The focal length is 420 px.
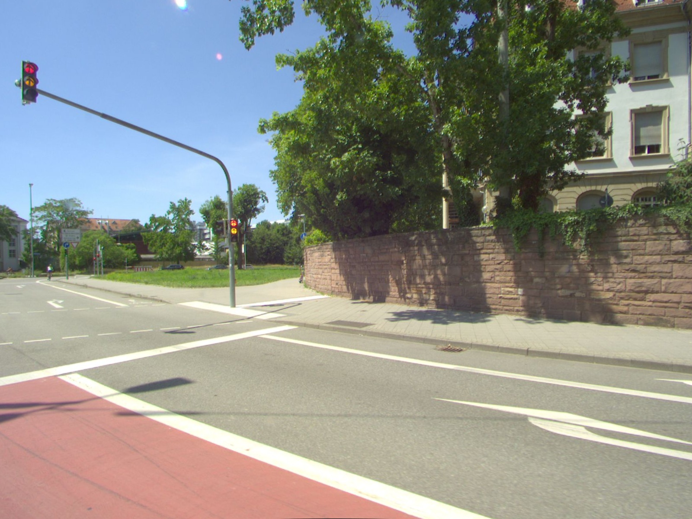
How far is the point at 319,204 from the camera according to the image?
16130mm

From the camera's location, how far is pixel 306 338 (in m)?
9.27

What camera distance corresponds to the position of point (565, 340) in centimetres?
832

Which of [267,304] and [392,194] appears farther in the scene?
[267,304]

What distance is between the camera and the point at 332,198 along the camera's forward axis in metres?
15.5

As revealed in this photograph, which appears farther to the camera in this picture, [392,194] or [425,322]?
[392,194]

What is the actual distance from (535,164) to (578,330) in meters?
4.17

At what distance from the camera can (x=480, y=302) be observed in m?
12.1

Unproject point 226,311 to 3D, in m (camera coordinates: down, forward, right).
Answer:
(1.74, 14.57, -4.14)

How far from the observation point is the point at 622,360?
6843mm

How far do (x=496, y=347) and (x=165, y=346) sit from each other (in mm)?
6307

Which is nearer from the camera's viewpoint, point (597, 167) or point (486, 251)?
point (486, 251)

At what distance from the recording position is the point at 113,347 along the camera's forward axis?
26.5 ft

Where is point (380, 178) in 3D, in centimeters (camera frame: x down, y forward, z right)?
(-306, 1675, 135)

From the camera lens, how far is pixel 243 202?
53404 millimetres

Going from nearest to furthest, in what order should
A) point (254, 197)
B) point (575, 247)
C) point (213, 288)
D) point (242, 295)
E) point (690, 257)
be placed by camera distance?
point (690, 257), point (575, 247), point (242, 295), point (213, 288), point (254, 197)

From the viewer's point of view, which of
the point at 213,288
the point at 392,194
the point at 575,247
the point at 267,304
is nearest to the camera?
the point at 575,247

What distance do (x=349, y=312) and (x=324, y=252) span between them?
734cm

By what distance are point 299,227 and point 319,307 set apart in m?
32.5

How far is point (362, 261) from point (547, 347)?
30.8 ft

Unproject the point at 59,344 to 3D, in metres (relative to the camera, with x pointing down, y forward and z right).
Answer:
(1.64, 8.39, -5.80)

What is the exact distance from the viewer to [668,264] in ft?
29.9

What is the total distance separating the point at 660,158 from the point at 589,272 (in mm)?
21738
